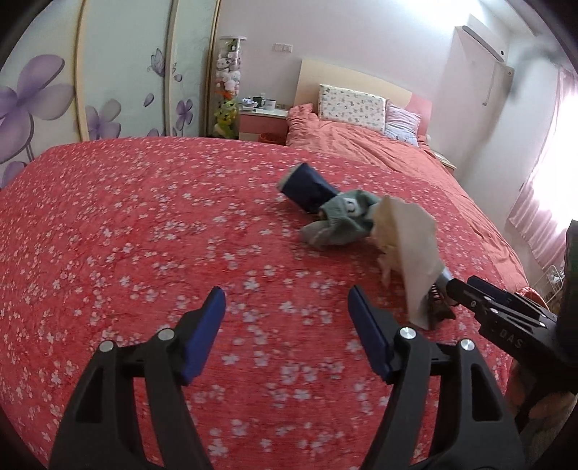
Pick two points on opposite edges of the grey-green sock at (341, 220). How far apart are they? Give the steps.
True span: about 5.2 cm
Endpoints: (335, 195), (347, 244)
Apparent span = sqrt((347 - 335)^2 + (244 - 195)^2) = 50 px
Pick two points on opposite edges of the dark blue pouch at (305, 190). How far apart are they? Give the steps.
True span: about 4.7 cm
Endpoints: (294, 203), (320, 174)
Apparent span = sqrt((320 - 294)^2 + (203 - 174)^2) = 39 px
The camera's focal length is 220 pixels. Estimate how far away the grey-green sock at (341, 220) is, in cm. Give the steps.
Distance = focal length * true span / apparent span = 220 * 5.2 / 50 = 22.9 cm
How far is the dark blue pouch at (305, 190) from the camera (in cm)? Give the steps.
Distance = focal length * true span / apparent span = 220 * 4.7 / 39 = 26.5 cm
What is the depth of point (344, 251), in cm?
23.5
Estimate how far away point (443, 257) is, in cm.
26.0
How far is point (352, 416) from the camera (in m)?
0.115
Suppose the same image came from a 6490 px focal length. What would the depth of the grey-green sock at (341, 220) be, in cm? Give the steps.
Distance = focal length * true span / apparent span = 6490 * 5.2 / 50 = 675.0 cm
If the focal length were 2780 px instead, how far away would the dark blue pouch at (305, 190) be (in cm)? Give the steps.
Distance = focal length * true span / apparent span = 2780 * 4.7 / 39 = 335.0 cm
